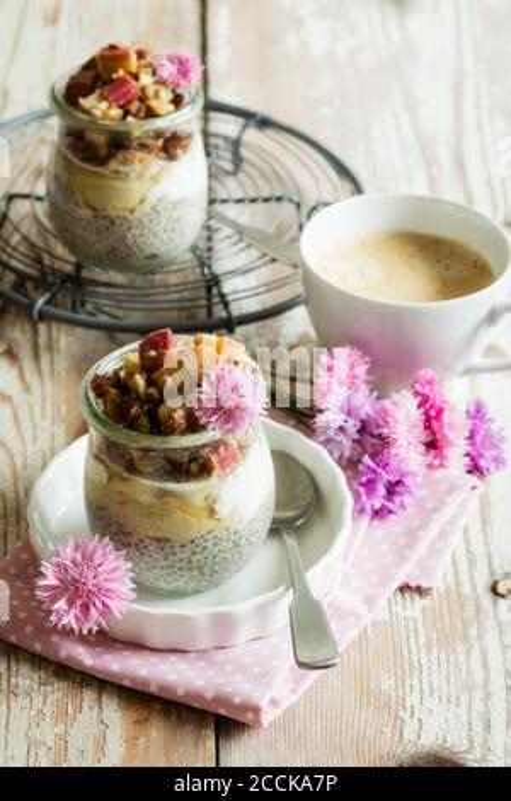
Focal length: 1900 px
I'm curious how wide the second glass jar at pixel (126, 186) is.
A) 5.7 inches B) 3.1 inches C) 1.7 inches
B
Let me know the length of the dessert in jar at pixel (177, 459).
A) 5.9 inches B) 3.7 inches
B
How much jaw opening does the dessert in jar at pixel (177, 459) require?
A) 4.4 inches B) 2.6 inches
B
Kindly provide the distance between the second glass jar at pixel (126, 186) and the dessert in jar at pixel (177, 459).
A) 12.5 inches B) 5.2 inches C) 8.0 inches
C
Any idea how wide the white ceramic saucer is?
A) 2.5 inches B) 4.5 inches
B
